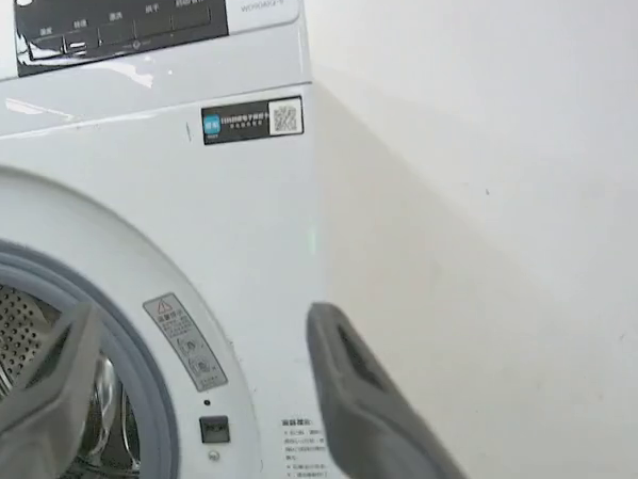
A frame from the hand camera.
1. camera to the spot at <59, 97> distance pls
About 34.7 centimeters.
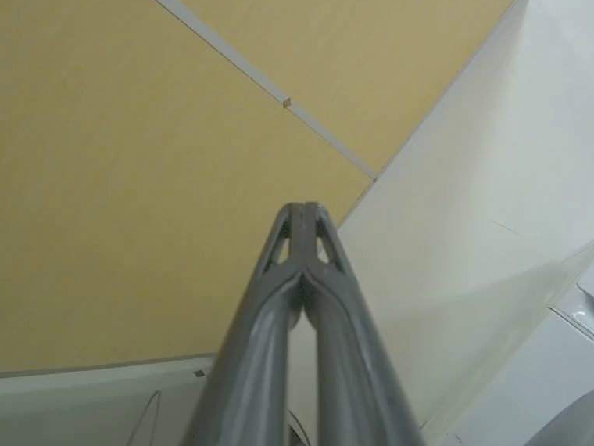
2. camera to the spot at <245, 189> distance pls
About 79.6 centimeters.
